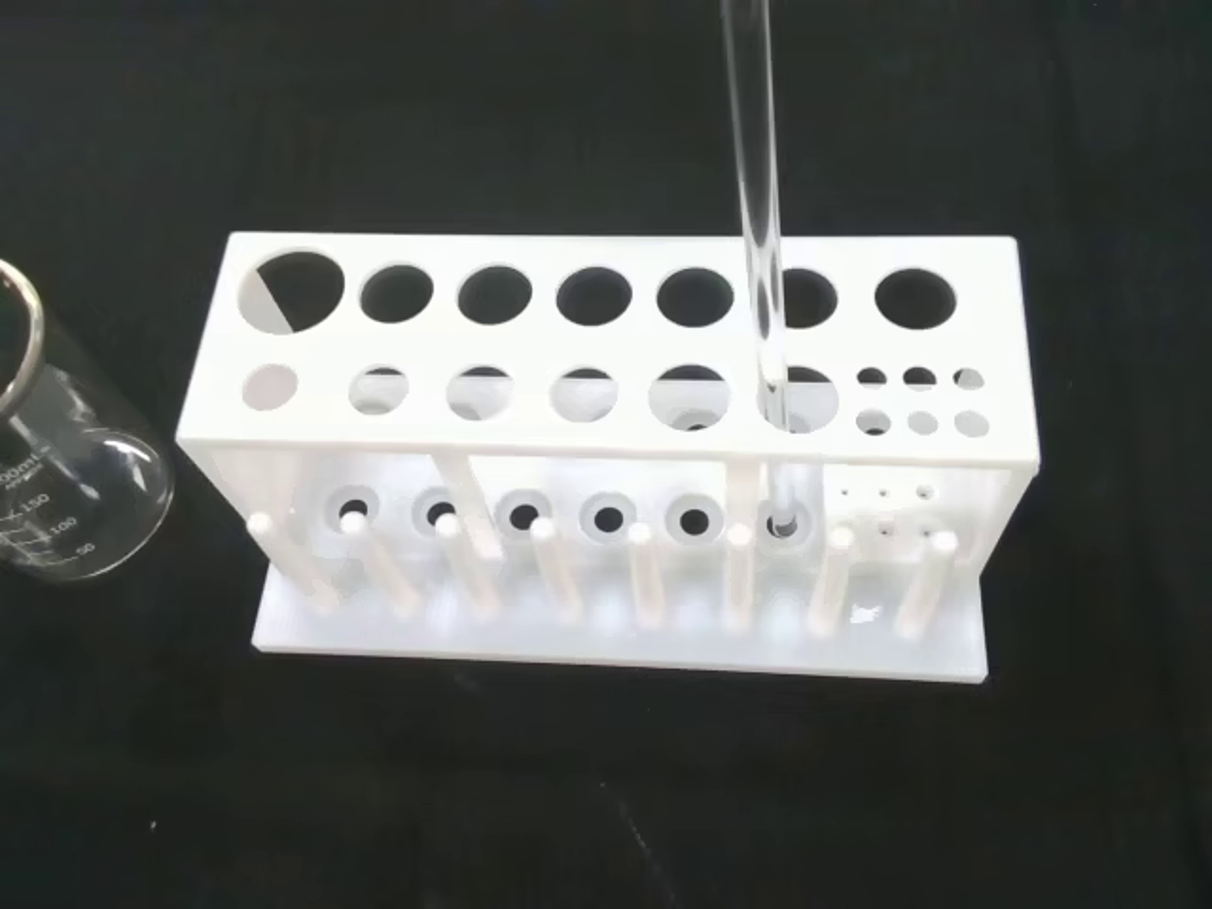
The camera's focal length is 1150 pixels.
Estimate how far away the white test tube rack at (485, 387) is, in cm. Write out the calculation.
Physical size ≈ 22.4 cm
Edge pixels: (190, 455), (1038, 459)
Size in pixels = √((1038 - 190)² + (459 - 455)²) = 848 px
Depth = focal length × physical size / size in pixels = 1150 × 22.4 / 848 = 30.4 cm
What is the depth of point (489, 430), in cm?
30.4
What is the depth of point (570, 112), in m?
0.47
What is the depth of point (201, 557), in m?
0.39
